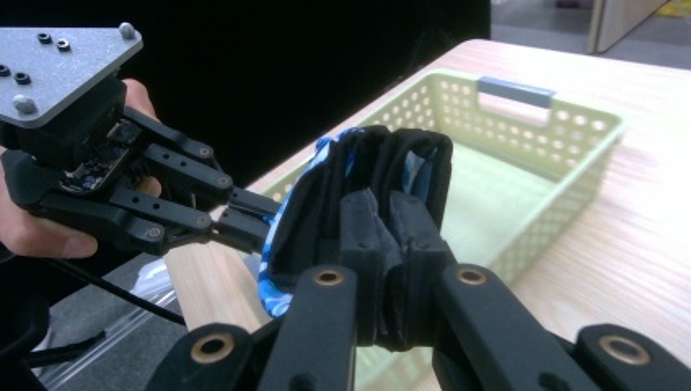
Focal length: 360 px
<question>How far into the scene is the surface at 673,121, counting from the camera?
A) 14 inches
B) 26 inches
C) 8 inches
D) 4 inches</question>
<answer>A) 14 inches</answer>
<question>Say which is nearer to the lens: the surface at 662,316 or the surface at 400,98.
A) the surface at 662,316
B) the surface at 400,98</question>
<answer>A) the surface at 662,316</answer>
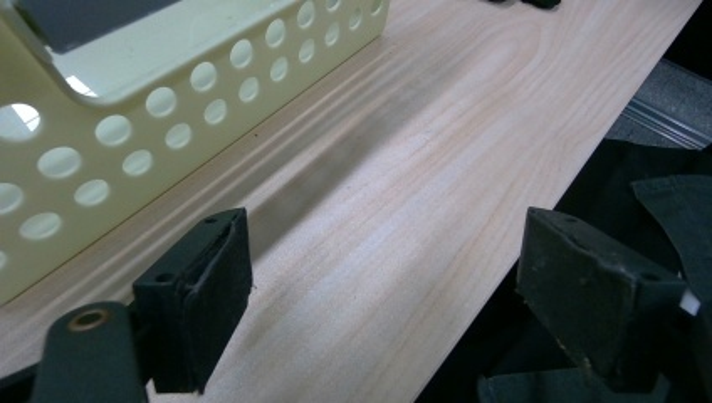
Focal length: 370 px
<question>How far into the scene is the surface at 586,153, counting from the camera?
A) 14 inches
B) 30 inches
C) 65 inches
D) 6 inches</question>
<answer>D) 6 inches</answer>
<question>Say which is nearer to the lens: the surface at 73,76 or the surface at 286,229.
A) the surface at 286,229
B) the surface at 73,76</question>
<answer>A) the surface at 286,229</answer>
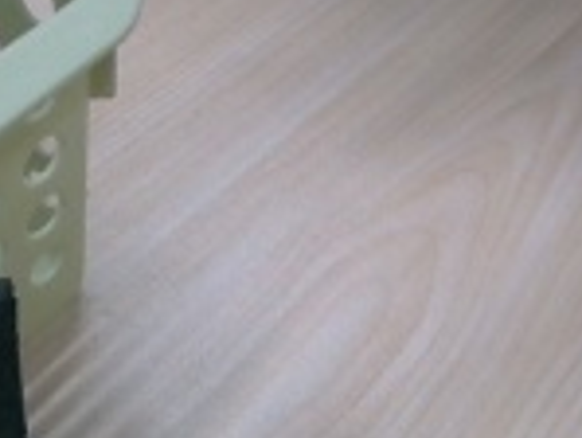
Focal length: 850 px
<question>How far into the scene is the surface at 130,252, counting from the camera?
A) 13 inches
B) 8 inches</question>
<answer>B) 8 inches</answer>
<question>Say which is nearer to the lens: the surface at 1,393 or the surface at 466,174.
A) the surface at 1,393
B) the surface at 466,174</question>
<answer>A) the surface at 1,393</answer>
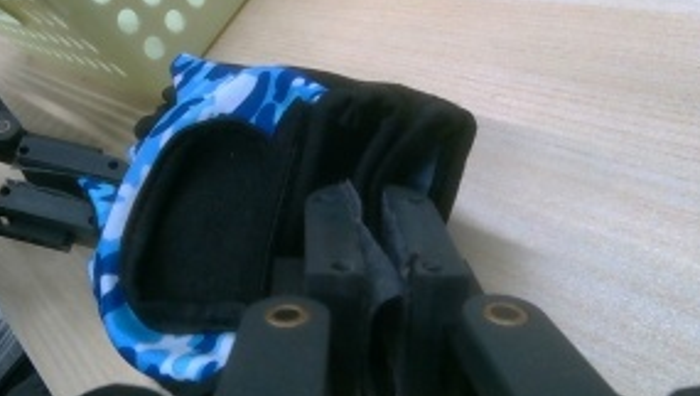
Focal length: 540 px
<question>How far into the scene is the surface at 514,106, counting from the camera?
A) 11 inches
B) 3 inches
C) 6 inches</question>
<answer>C) 6 inches</answer>
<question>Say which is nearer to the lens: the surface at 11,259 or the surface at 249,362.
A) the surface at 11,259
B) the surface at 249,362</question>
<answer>B) the surface at 249,362</answer>
